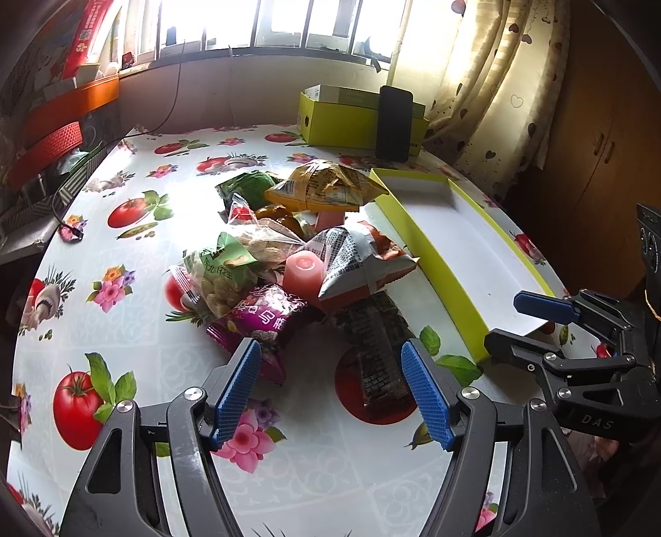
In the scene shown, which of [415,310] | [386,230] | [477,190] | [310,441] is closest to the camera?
[310,441]

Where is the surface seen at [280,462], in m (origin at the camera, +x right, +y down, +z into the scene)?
(-0.029, 0.113, 0.123)

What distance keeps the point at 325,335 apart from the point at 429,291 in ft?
0.38

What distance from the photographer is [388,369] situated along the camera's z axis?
0.16 metres

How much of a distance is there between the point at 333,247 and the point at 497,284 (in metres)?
0.22

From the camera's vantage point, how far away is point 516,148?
683mm

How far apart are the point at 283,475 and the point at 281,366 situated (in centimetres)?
7.1

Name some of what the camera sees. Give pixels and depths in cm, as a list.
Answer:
- flowered tablecloth [124, 231]: 22.7 cm

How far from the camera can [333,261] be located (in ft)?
0.60

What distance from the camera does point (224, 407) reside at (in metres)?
0.07

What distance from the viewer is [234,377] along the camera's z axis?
0.08 m

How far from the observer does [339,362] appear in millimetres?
176

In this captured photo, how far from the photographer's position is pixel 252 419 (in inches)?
5.46

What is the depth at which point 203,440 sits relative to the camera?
0.06m

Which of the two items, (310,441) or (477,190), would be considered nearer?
(310,441)

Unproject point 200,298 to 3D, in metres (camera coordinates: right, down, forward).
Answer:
(-0.103, 0.017, 0.185)

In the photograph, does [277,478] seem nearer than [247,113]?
Yes

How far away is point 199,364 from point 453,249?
0.30m
